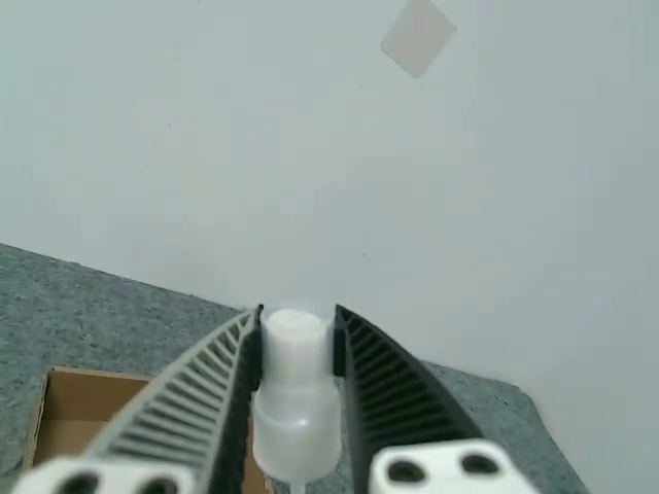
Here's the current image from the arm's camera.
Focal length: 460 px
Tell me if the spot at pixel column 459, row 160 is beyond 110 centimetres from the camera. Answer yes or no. No
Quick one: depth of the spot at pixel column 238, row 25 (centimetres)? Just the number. 40.9
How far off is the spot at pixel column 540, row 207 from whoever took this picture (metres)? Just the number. 0.593
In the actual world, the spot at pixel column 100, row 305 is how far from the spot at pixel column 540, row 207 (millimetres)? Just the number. 529
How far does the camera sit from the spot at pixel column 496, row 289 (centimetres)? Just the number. 66.0
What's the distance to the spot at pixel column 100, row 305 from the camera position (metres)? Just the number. 0.484
